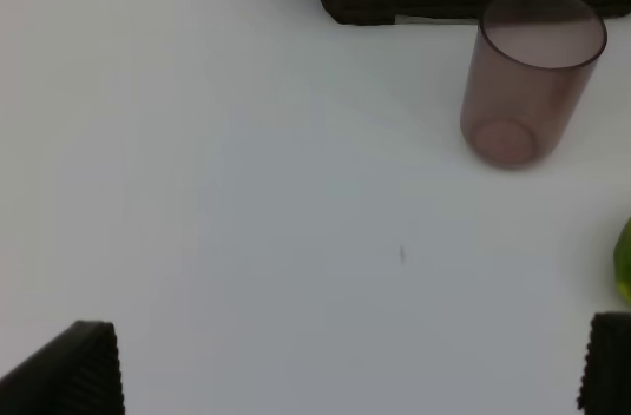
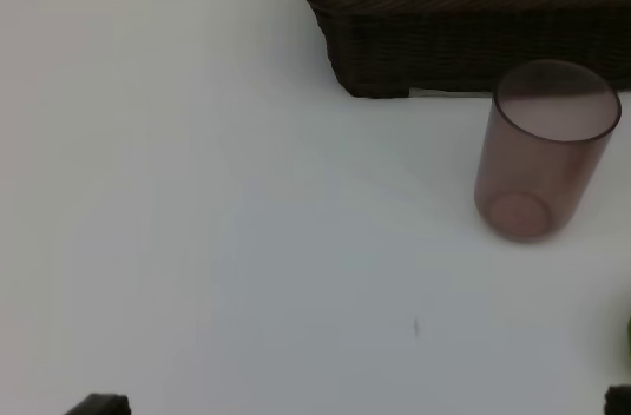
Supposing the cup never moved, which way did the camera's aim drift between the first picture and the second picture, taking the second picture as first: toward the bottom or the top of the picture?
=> the bottom
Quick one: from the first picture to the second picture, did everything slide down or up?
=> down
